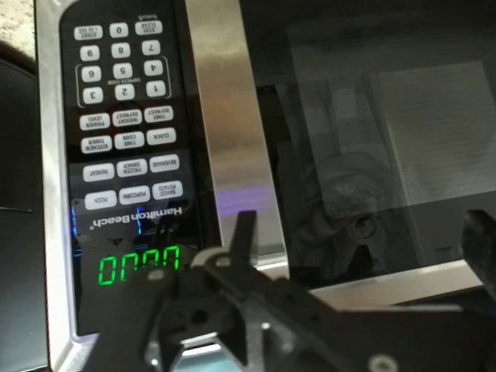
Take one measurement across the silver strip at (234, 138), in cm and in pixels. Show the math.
True size ≈ 2.9 cm
Edge pixels: (208, 143), (263, 133)
Size in the image = sqrt((263 - 208)^2 + (143 - 133)^2) = 56 px
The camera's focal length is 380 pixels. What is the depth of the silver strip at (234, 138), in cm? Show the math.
Distance = focal length * true size / size in the image = 380 * 2.9 / 56 = 19.7 cm
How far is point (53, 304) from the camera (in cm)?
20.5
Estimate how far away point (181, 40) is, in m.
0.251
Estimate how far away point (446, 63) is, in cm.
27.0
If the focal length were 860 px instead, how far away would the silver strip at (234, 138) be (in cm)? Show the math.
Distance = focal length * true size / size in the image = 860 * 2.9 / 56 = 44.5 cm
